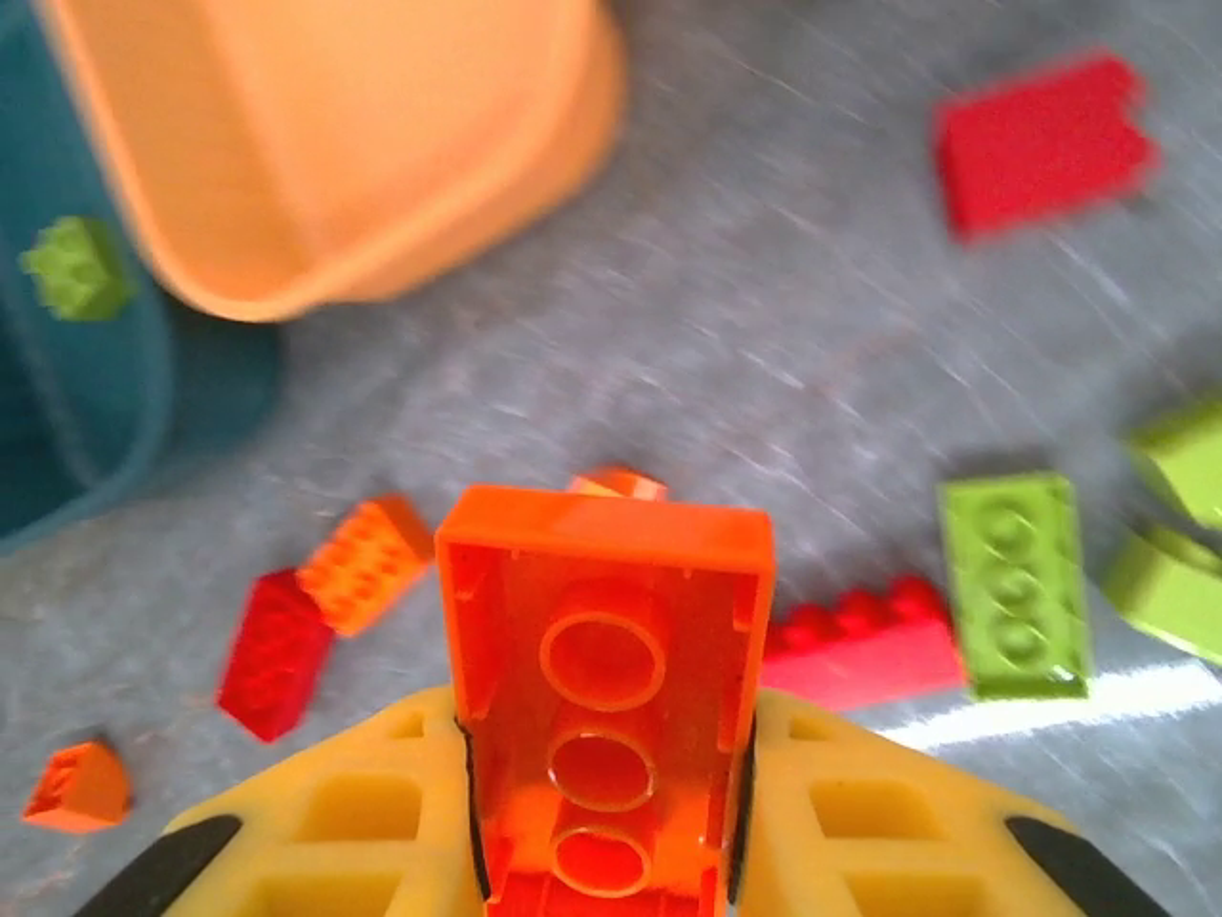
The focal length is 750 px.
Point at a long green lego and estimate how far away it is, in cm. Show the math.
Location: (1012, 539)
Edge pixels: (1005, 478), (1029, 698)
Span in the image = sqrt((1029 - 1005)**2 + (698 - 478)**2) = 221 px
Physical span ~ 6.4 cm
Depth = focal length * physical span / span in the image = 750 * 6.4 / 221 = 21.7 cm
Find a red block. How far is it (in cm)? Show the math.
Location: (281, 644)
Edge pixels: (236, 640), (320, 671)
Span in the image = sqrt((320 - 236)**2 + (671 - 640)**2) = 90 px
Physical span ~ 3.6 cm
Depth = focal length * physical span / span in the image = 750 * 3.6 / 90 = 30.0 cm
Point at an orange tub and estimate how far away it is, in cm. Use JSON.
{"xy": [308, 153], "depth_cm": 28.1}
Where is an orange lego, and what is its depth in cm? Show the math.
Location: (379, 553)
Edge pixels: (321, 613), (415, 515)
Span in the image = sqrt((415 - 321)**2 + (613 - 515)**2) = 136 px
Physical span ~ 5.3 cm
Depth = focal length * physical span / span in the image = 750 * 5.3 / 136 = 29.2 cm
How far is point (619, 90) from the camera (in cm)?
23.3
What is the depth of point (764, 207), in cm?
23.0
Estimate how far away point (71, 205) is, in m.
0.33
